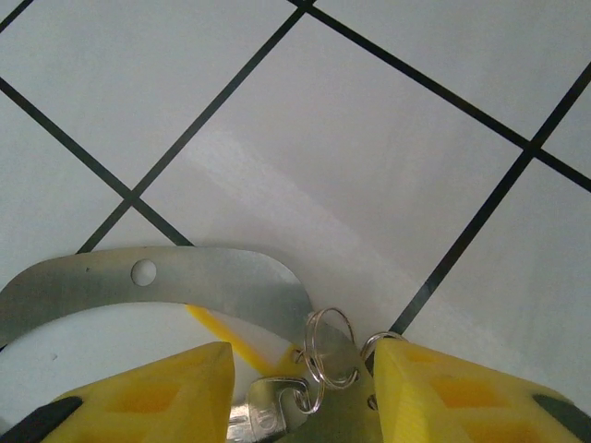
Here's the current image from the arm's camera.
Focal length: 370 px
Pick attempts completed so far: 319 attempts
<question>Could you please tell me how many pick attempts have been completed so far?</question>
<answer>So far, 319 pick attempts have been completed.</answer>
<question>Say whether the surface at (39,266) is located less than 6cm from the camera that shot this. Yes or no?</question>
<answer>no</answer>
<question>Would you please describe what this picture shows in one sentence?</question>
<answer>A gripper with yellow fingers is above a pale tiled floor with dark grout lines, near a curved flat metal piece, thin wire rings and a metal clasp.</answer>
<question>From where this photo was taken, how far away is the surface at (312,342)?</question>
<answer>11.5cm</answer>
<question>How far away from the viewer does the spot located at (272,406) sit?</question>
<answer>11.2cm</answer>
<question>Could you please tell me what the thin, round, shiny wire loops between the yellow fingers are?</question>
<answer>They are metal split rings, like those used for keys.</answer>
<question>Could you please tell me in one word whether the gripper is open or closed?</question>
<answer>Open</answer>
